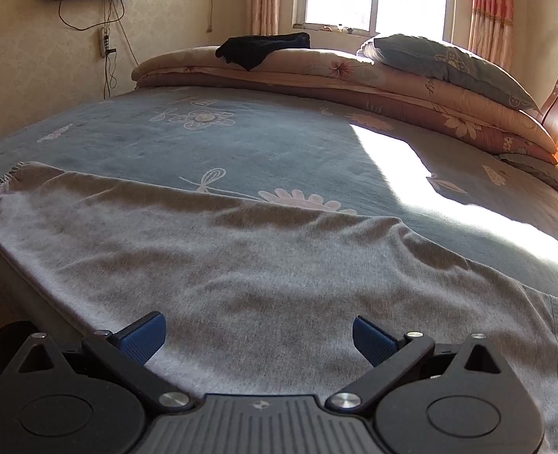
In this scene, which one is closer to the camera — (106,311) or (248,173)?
(106,311)

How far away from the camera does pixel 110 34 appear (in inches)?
54.23

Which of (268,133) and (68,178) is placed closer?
(68,178)

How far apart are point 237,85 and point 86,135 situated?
2.220 feet

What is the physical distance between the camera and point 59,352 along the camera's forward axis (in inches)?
2.32

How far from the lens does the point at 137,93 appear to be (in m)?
1.06

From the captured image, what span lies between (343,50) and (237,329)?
8.853 ft

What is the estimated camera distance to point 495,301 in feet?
0.77

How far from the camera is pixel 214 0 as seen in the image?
207.9 centimetres

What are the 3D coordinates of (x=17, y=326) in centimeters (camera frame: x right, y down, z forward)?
(-28.4, 10.2, 20.6)

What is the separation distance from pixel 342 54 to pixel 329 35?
170.1cm

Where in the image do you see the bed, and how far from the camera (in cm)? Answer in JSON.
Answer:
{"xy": [270, 147], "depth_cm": 53.1}

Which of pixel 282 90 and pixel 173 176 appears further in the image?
pixel 282 90

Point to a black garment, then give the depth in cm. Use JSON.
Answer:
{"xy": [263, 47], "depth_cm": 97.5}

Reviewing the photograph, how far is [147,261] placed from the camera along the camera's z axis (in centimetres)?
25.6

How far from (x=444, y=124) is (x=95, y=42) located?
77.90 inches

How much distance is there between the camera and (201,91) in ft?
3.32

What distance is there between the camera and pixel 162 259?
0.26 metres

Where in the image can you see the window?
(371, 3)

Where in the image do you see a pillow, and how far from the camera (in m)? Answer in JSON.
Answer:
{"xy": [446, 65], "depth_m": 0.776}

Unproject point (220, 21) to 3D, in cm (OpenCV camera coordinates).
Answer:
(-51.7, -197.7, 223.0)
